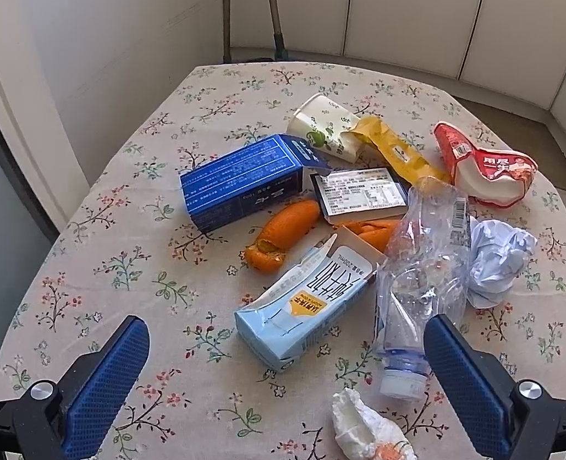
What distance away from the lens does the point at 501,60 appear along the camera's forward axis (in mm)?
856

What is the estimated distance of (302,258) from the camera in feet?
0.996

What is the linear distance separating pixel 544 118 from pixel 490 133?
2.867ft

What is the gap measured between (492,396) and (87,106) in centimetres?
62.7

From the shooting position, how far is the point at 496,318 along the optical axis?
0.864 ft

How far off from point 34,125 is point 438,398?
1.452 ft

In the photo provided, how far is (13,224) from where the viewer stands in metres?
0.281

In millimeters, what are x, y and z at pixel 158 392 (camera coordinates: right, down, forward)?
(-95, 123, 225)

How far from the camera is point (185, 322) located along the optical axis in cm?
26.3

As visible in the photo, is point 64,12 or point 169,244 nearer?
point 169,244

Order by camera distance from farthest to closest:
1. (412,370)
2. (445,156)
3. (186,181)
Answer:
1. (445,156)
2. (186,181)
3. (412,370)

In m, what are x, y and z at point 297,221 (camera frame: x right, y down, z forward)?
(0.013, -0.008, 0.299)

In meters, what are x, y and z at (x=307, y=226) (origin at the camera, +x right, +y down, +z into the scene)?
(0.022, -0.003, 0.309)

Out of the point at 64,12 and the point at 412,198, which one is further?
the point at 64,12

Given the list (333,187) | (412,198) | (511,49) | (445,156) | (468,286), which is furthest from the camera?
(511,49)

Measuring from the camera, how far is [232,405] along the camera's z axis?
0.728ft

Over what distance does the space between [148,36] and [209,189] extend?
531mm

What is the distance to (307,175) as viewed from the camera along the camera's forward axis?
0.345 meters

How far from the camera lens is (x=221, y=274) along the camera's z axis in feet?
0.962

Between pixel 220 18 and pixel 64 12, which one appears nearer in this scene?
pixel 64 12

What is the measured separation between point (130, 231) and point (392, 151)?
299 mm

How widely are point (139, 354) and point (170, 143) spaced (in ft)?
1.157

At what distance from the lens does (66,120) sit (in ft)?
1.461
